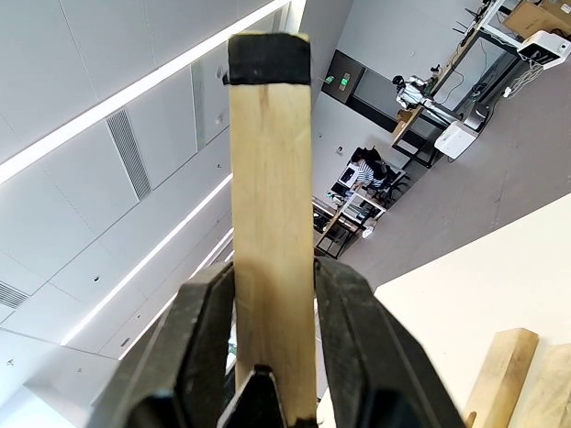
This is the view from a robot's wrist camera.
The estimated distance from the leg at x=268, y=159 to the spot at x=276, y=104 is 1.9 centimetres.
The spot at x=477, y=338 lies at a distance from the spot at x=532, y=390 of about 14.6 centimetres.
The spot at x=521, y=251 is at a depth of 41.6 centimetres.
